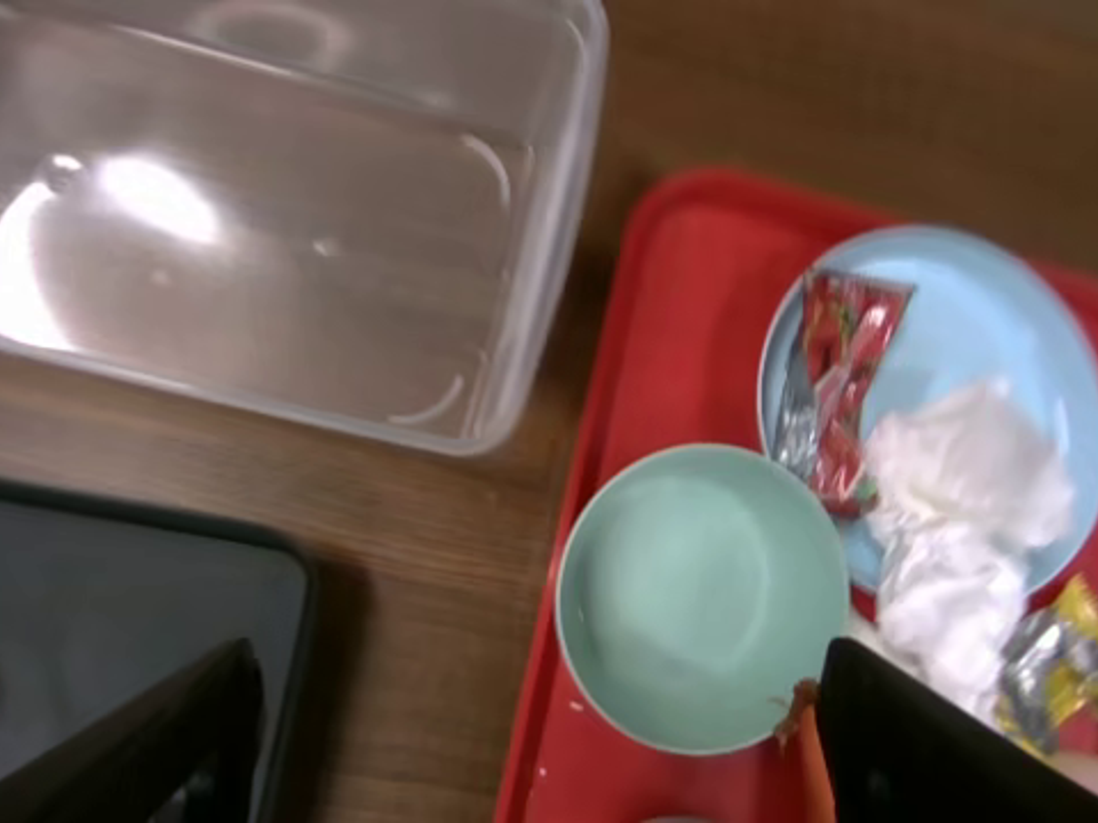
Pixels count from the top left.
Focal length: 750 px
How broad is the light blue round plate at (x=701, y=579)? The light blue round plate at (x=701, y=579): about 120mm.
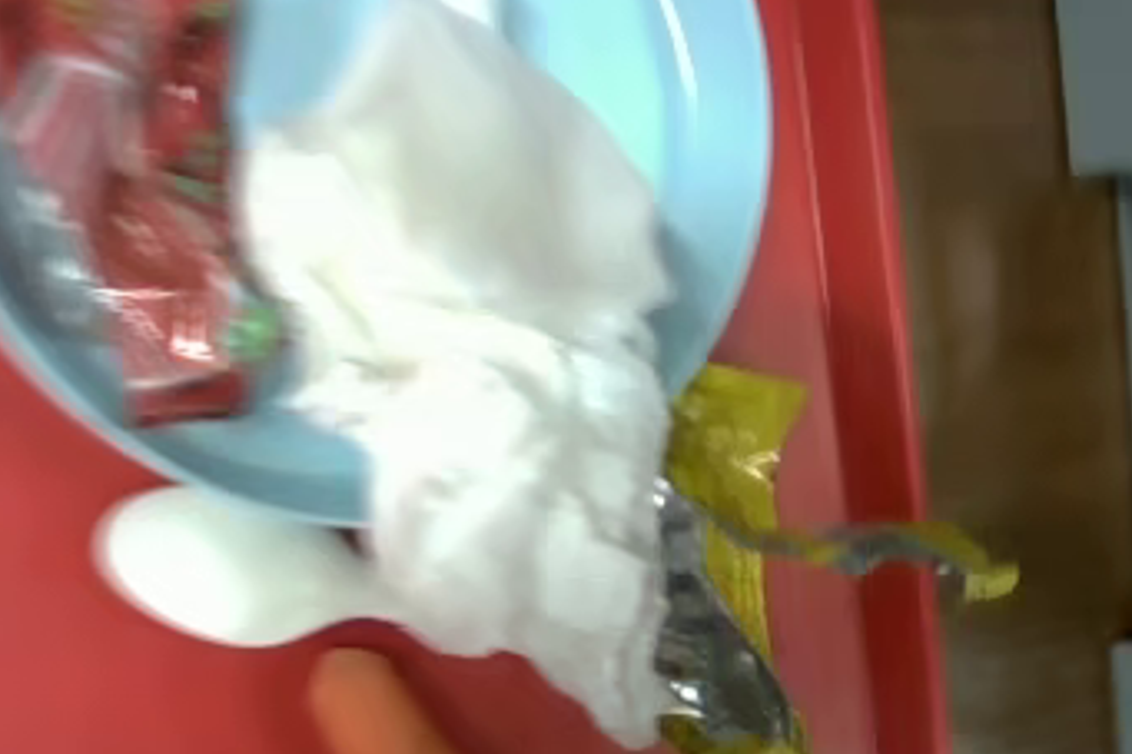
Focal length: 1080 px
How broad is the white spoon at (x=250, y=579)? The white spoon at (x=250, y=579): about 29mm.
